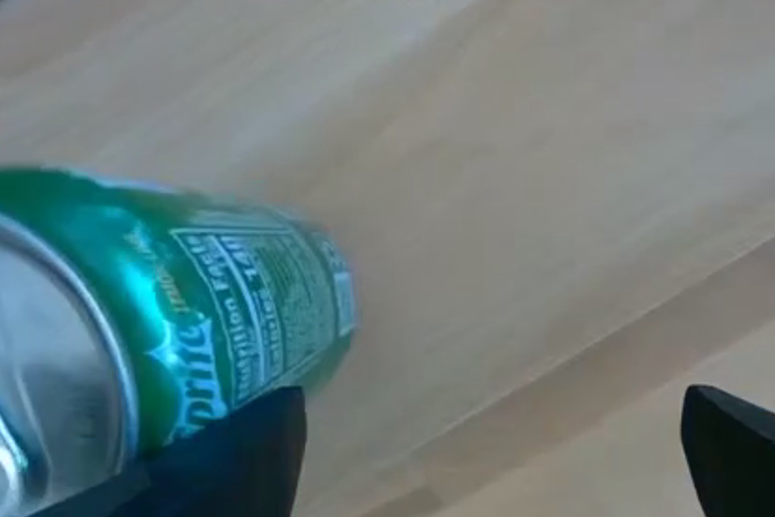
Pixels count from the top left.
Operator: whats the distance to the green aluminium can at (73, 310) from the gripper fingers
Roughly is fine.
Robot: approximately 69 millimeters
